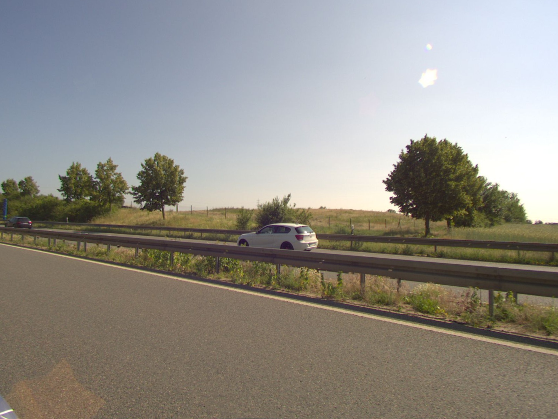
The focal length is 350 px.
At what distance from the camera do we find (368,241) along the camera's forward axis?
17.8 meters

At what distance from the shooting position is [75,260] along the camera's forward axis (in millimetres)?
10967

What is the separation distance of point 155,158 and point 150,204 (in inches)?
193

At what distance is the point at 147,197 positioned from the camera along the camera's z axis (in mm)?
35242

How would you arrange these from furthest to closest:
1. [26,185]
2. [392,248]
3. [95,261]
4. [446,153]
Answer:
[26,185] > [446,153] > [392,248] > [95,261]

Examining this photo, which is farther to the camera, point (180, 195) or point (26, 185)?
point (26, 185)

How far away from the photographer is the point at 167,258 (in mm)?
10292

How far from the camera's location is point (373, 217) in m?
72.2

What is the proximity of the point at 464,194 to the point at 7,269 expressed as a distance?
26.5m

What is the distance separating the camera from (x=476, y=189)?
111ft

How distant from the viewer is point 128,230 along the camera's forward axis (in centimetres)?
3703

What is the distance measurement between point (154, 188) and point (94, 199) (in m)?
15.0

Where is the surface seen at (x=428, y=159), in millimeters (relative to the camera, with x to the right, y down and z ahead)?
(11815, -3909, 28737)

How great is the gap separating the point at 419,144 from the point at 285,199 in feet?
38.2

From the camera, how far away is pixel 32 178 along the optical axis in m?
75.4

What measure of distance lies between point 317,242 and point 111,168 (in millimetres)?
40287

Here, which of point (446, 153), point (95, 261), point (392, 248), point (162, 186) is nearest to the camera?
point (95, 261)

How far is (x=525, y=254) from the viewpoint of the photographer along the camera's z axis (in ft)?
46.1

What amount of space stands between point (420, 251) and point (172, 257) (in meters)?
11.4

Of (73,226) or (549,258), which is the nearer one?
(549,258)

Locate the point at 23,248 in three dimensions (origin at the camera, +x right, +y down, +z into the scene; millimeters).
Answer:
(-11694, 1727, 15134)

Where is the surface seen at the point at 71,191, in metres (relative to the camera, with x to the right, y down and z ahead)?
(-33.96, -2.85, 54.61)
